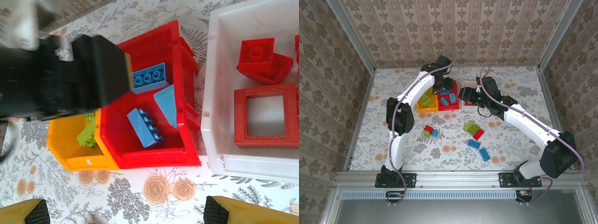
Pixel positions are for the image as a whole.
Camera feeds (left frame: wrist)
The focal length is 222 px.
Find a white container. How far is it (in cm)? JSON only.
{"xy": [213, 89], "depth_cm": 22.9}
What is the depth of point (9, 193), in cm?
54.9
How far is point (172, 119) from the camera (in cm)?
30.7
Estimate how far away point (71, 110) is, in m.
0.17
